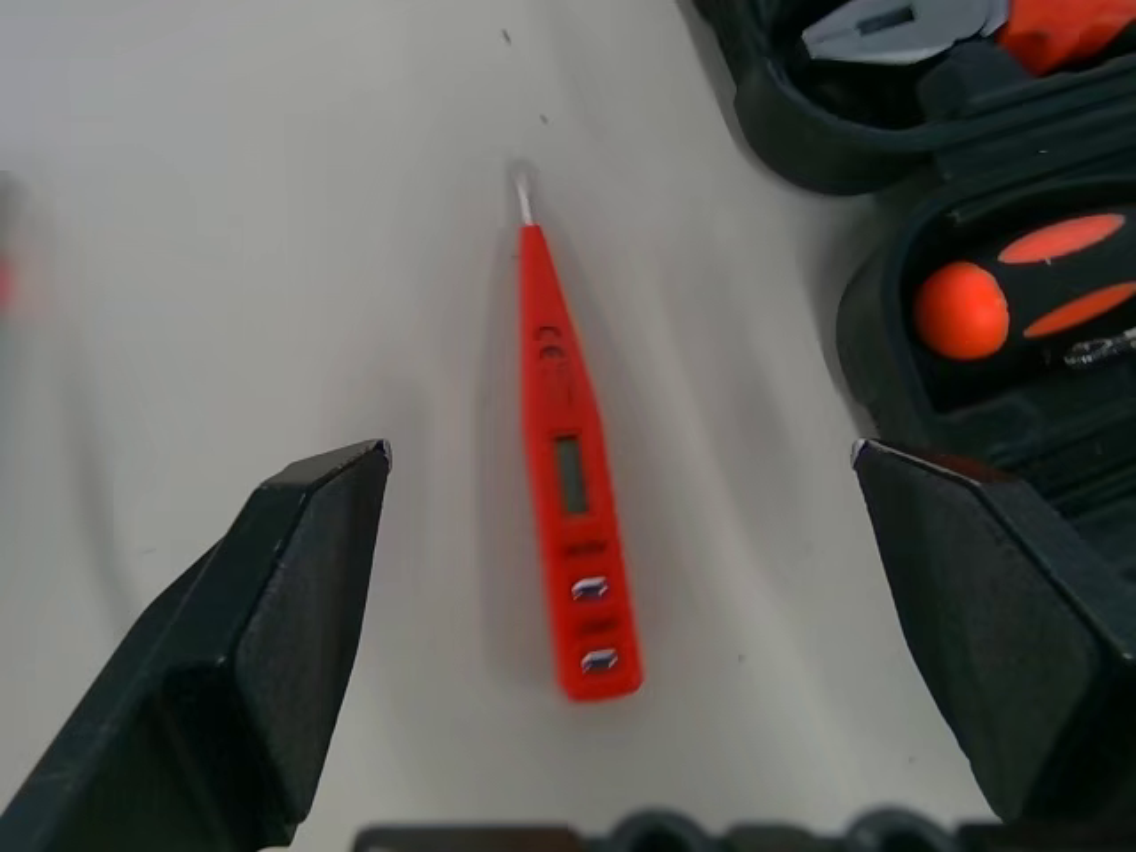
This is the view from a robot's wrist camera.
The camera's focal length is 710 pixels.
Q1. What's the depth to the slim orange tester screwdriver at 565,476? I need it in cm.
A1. 14.6 cm.

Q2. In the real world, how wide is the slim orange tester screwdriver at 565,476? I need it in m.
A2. 0.016 m.

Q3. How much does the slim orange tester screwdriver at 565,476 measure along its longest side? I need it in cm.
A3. 11.8 cm.

